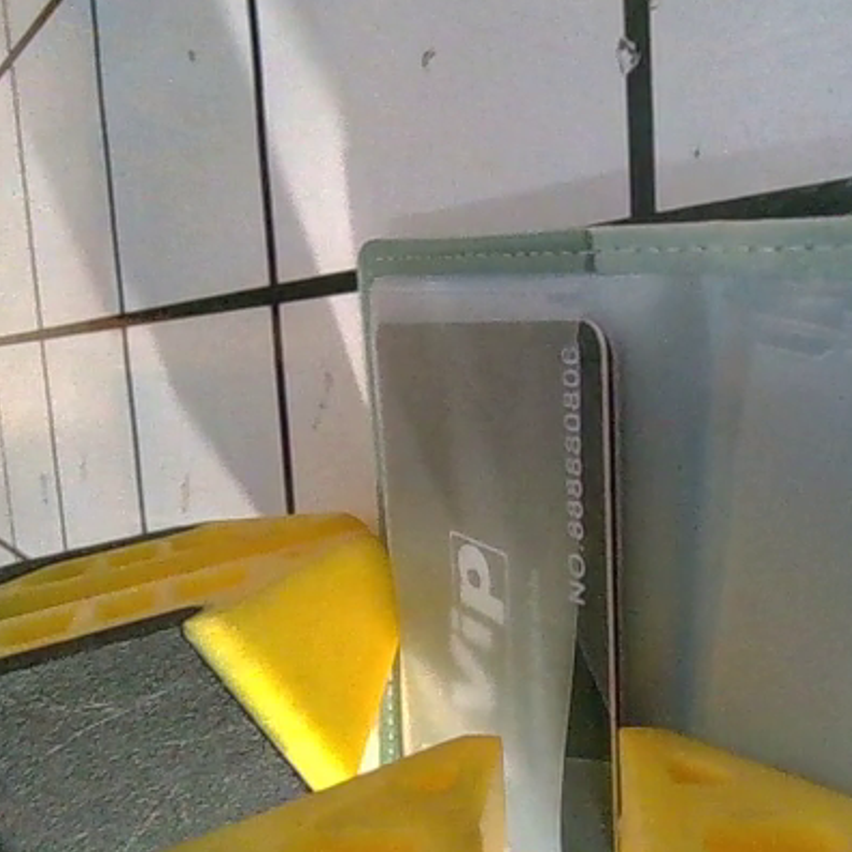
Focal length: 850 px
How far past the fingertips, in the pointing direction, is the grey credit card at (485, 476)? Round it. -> approximately 0.03 metres
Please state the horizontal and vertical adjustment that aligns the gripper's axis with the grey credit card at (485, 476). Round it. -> 0.01 metres to the left, then 0.02 metres up
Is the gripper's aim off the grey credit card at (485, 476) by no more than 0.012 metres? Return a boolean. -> false
